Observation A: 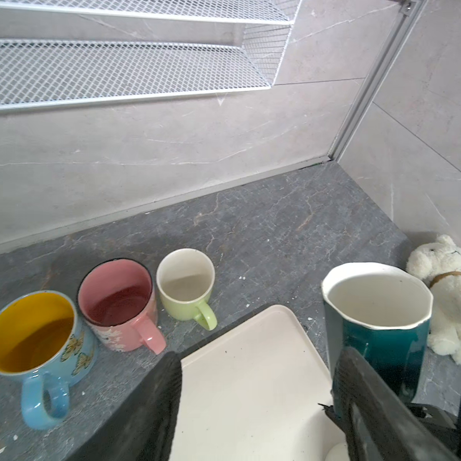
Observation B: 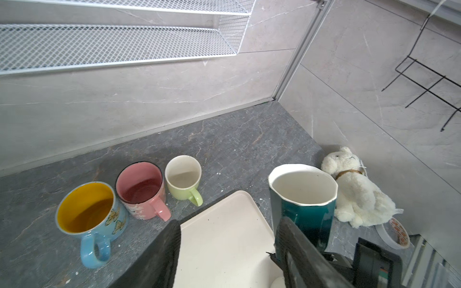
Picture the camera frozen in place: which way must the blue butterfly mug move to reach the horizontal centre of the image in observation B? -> right
